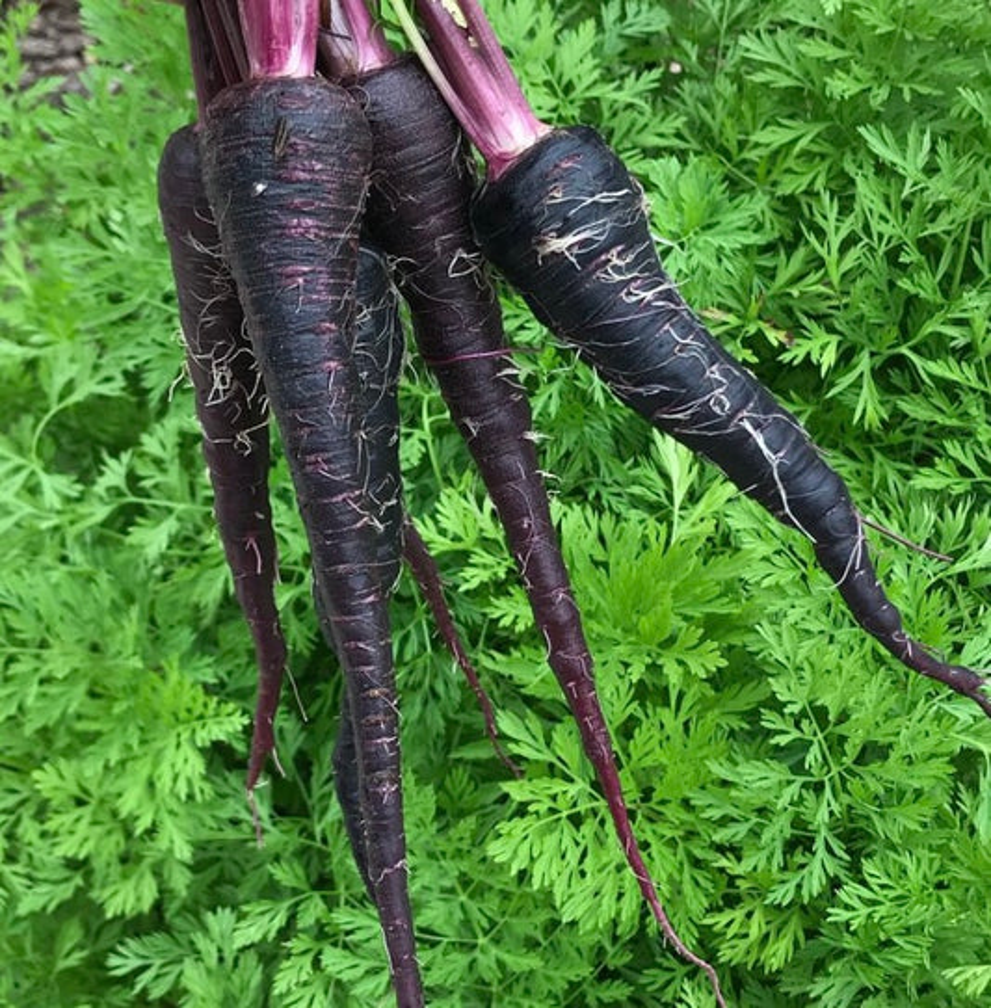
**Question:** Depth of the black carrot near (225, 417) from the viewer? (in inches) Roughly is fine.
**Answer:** 17 inches.

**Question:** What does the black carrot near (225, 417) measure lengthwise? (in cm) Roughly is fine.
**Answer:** 18 centimetres.

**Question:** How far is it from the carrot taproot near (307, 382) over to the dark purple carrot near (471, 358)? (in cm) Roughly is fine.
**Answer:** 5 centimetres.

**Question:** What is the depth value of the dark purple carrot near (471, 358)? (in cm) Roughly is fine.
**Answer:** 41 centimetres.

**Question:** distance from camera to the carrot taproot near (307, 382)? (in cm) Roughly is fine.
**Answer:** 38 centimetres.

